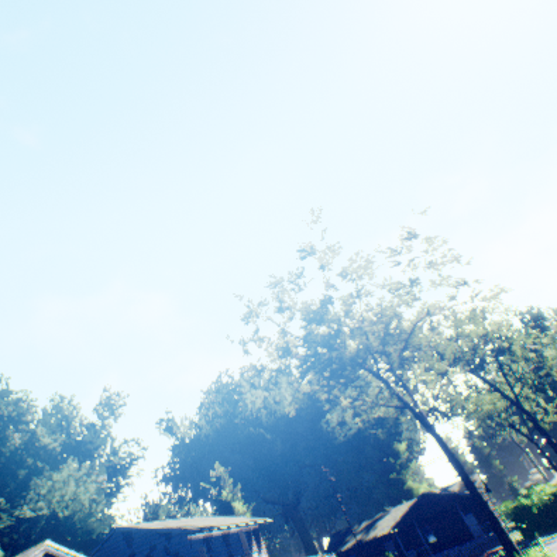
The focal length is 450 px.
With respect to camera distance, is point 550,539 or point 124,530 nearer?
point 124,530

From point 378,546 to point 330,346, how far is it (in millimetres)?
40984

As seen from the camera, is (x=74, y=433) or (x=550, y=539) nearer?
(x=550, y=539)

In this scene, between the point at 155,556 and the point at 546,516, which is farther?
the point at 546,516

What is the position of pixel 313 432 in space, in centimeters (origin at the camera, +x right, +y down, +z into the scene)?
(497, 2620, 7962)

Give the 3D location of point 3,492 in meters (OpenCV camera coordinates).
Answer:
(-25.06, 19.65, 38.53)

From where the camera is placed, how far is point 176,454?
262 ft

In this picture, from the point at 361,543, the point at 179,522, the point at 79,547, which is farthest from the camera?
the point at 361,543

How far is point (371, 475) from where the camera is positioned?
84.6m

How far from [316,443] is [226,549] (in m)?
48.6

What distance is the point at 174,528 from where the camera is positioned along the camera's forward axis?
28567mm

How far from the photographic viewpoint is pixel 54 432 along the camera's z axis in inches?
1886

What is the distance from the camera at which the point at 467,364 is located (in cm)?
6961

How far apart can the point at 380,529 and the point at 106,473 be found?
36.1 m

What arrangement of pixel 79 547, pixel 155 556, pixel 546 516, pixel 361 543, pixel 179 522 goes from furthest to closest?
pixel 361 543
pixel 546 516
pixel 79 547
pixel 179 522
pixel 155 556

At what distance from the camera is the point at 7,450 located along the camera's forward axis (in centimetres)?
4142

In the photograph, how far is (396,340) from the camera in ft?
101

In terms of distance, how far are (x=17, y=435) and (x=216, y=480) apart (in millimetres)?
28443

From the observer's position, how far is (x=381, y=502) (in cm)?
8180

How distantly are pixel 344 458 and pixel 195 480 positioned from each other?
2486 centimetres

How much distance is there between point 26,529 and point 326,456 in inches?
2076

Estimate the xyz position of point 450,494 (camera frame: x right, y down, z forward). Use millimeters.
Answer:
(18214, 24027, 55186)

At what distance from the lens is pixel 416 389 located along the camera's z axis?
1443 inches
